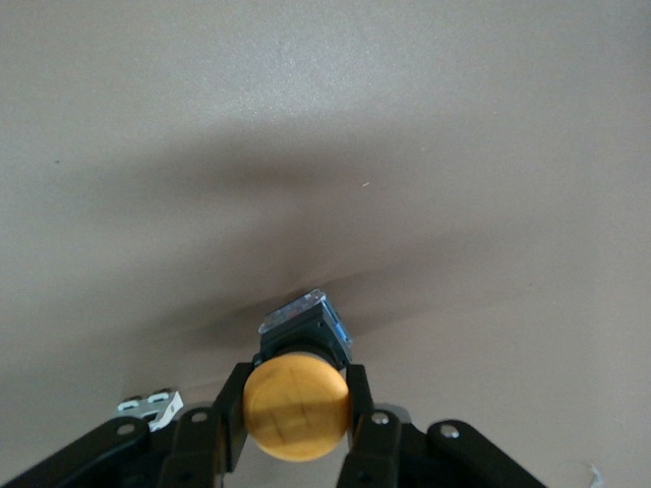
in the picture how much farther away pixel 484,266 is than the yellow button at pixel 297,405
0.086m
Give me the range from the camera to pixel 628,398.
0.254m
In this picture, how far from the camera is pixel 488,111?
0.196m
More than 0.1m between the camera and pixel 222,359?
Yes
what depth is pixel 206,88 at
0.182m
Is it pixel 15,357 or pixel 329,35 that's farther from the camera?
Pixel 15,357
